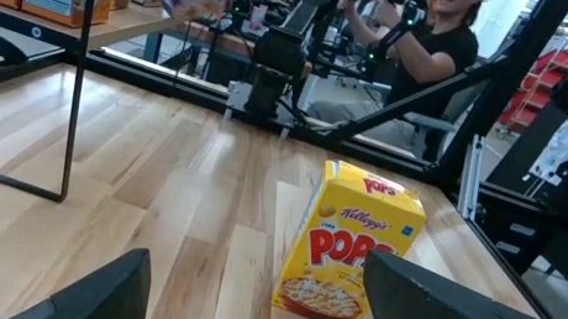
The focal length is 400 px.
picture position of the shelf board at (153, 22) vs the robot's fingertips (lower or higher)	Higher
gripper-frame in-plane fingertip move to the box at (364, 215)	Right: 9 centimetres, then down: 5 centimetres
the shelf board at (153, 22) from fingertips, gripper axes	Left: 10 centimetres, then up: 9 centimetres, then forward: 41 centimetres
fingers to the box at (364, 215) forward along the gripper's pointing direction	17 centimetres
